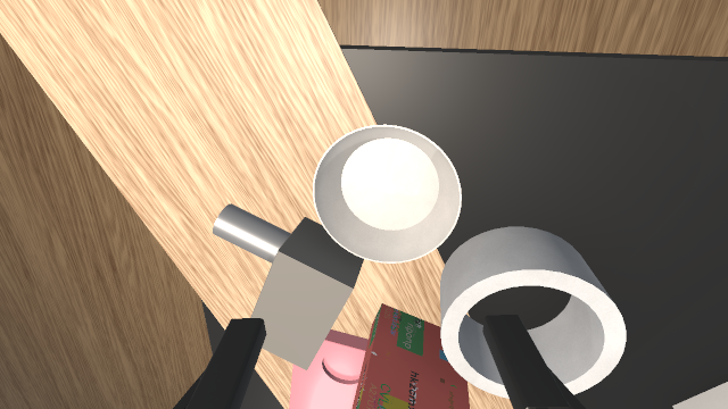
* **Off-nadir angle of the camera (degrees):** 26 degrees
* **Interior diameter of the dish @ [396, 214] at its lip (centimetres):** 9 cm
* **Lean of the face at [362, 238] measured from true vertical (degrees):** 28 degrees
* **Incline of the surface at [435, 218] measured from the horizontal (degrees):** 60 degrees
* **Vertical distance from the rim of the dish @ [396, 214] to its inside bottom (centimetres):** 2 cm
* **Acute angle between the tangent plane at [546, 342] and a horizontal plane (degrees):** 90 degrees
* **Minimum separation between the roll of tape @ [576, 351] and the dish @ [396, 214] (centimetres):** 2 cm
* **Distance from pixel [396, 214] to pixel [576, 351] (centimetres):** 14 cm
